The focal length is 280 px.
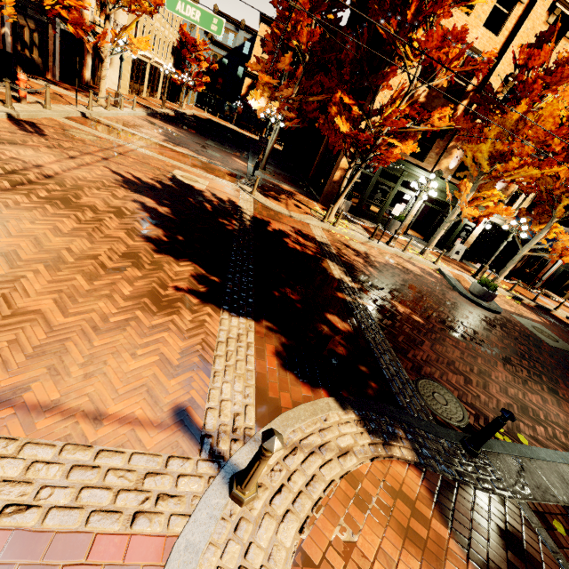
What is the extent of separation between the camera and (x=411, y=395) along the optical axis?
16.5ft

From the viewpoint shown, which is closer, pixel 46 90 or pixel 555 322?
pixel 46 90

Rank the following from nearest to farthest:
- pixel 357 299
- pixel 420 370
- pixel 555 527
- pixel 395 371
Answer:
pixel 555 527 < pixel 395 371 < pixel 420 370 < pixel 357 299

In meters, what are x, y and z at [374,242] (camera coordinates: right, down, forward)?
(4.35, -2.04, 13.71)

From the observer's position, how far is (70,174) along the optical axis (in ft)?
23.8

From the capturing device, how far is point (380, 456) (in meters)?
3.66

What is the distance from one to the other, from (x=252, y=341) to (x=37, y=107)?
13.2 meters

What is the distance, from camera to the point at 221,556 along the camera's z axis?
2.28 m

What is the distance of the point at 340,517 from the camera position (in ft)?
9.48

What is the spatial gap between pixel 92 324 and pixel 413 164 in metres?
17.3

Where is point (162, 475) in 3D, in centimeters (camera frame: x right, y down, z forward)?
(-112, 175, 261)

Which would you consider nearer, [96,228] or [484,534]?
[484,534]

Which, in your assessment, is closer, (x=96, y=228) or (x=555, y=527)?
(x=555, y=527)

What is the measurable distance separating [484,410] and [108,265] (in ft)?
24.5

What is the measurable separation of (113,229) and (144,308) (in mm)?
2550

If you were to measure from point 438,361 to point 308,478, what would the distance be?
4.76 meters

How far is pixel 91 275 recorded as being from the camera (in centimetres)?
447

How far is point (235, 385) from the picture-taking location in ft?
12.3

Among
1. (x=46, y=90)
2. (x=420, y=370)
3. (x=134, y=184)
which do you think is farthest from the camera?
(x=46, y=90)

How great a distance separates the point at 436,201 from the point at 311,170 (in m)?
18.5

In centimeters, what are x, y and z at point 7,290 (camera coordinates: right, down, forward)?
(-354, 7, 364)

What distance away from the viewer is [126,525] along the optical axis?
2.24 meters

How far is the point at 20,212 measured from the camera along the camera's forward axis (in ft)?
16.8
